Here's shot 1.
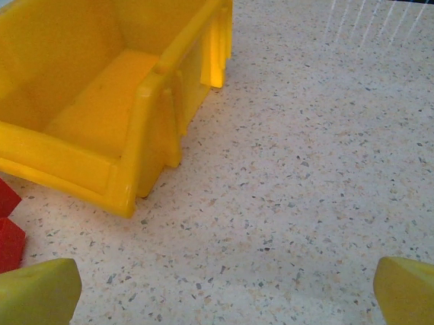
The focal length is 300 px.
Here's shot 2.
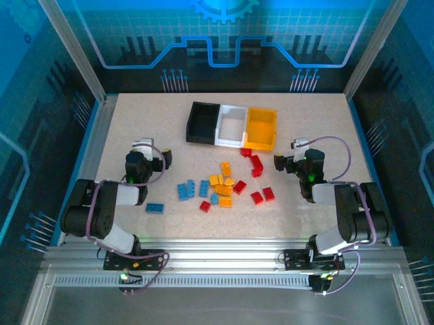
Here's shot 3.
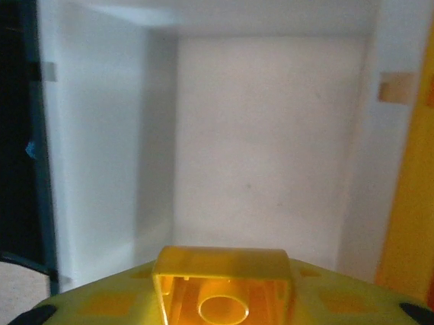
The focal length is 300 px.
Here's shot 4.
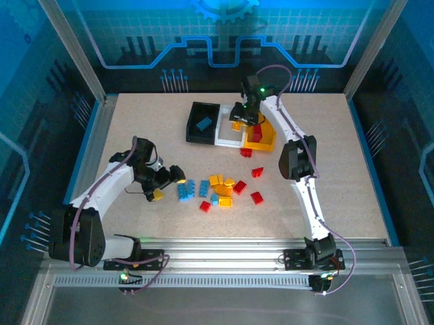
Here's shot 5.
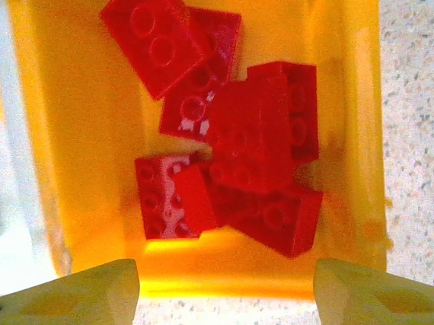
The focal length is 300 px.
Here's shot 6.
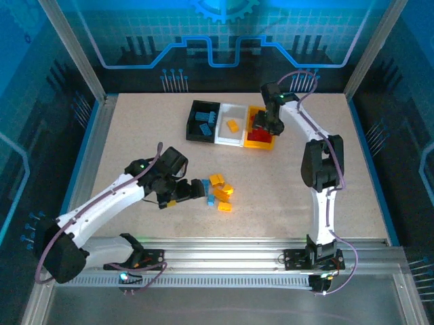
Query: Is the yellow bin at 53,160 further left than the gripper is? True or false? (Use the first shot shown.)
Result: true
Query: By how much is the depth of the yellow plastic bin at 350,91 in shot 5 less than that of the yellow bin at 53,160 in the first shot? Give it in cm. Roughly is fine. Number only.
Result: 6
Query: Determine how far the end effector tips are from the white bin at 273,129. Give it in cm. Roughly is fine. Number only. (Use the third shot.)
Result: 8
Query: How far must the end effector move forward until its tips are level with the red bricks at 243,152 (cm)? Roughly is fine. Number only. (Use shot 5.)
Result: 5
